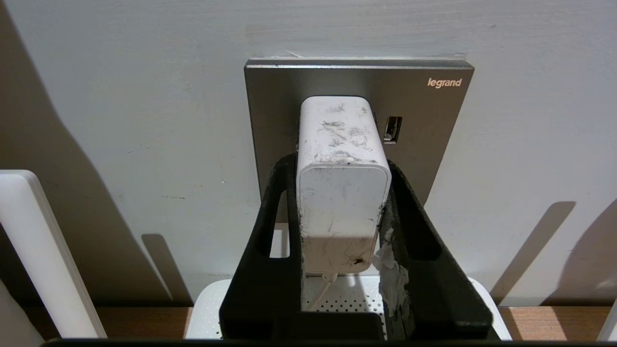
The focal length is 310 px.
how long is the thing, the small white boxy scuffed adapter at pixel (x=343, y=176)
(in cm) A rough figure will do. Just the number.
7

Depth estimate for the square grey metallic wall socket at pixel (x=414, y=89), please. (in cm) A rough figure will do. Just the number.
12

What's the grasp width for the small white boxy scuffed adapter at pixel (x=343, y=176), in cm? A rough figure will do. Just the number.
3

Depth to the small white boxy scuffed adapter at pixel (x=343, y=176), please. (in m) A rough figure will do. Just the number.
0.10

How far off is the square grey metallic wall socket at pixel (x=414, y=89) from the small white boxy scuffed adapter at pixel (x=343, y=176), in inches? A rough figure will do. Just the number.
2

